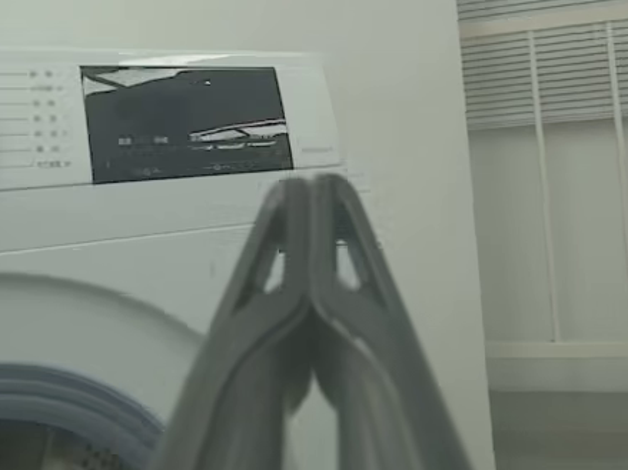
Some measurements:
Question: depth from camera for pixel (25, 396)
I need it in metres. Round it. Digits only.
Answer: 0.5

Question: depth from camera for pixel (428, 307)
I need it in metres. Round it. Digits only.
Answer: 1.4

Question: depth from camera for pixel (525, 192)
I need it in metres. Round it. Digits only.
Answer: 2.1

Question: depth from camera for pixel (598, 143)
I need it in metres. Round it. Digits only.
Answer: 2.1

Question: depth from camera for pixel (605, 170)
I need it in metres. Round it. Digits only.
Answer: 2.1

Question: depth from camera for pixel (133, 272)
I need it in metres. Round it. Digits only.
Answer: 0.5

